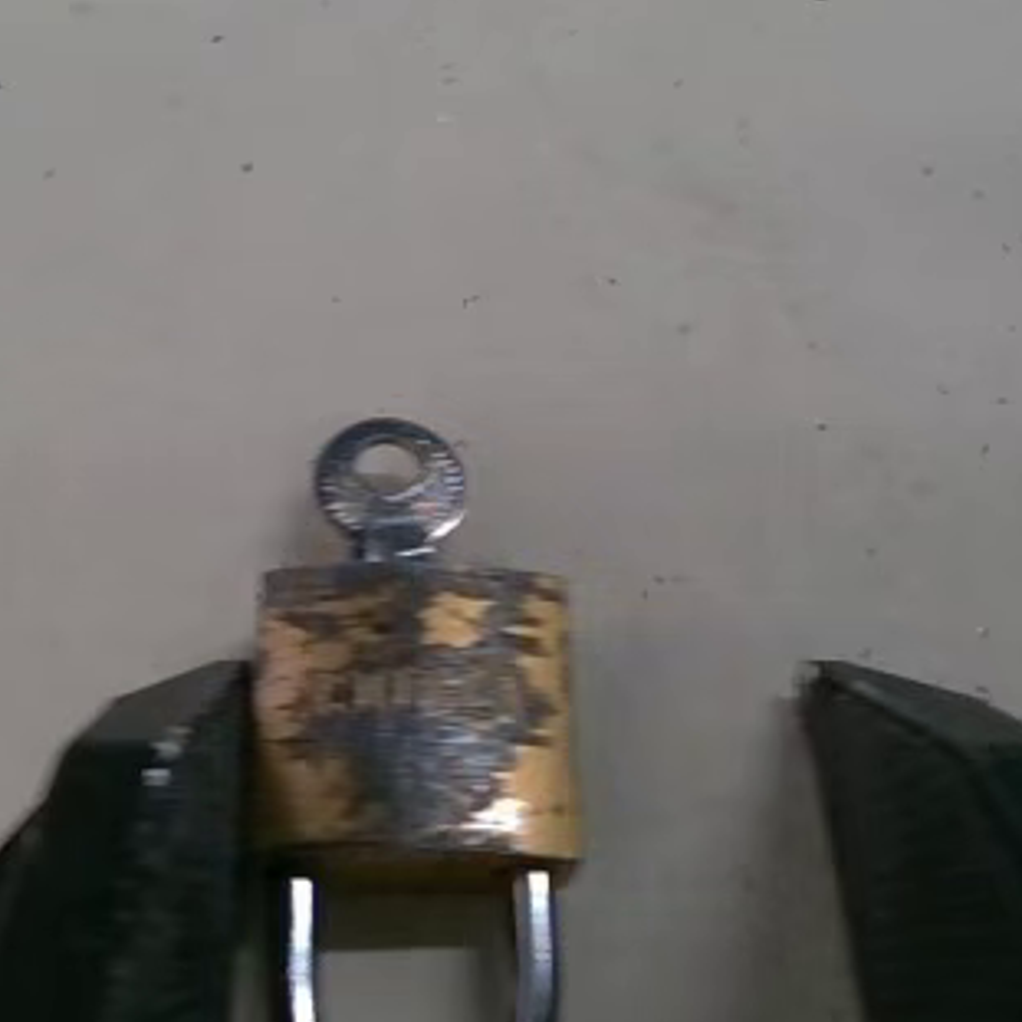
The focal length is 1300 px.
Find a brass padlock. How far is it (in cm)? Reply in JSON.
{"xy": [415, 681], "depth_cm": 9.3}
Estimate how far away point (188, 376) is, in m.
0.121
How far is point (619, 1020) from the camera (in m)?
0.094
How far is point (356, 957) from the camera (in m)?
0.096
